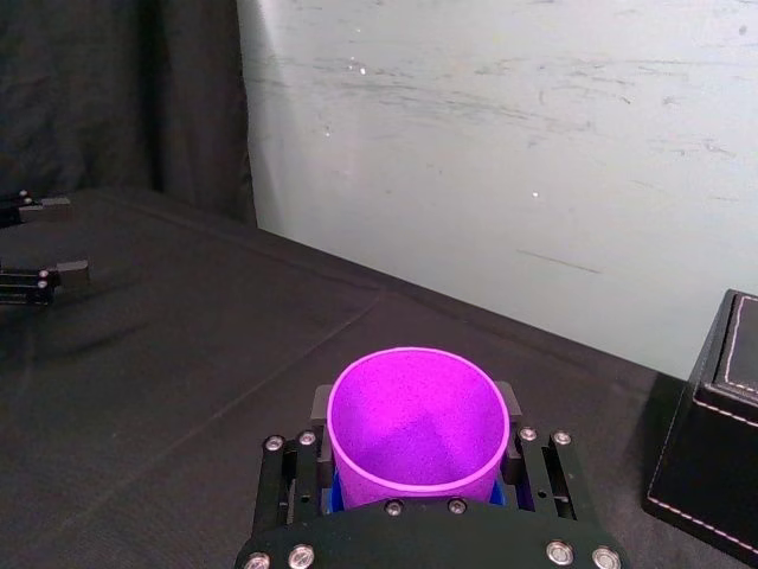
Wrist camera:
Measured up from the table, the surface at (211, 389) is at 0 cm.
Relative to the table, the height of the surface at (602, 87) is 19 cm.
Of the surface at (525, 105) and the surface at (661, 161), the surface at (525, 105) is higher.
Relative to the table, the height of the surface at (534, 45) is 23 cm.
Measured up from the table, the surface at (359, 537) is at 14 cm.
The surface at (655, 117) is 16 cm above the table.
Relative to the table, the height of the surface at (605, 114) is 16 cm.
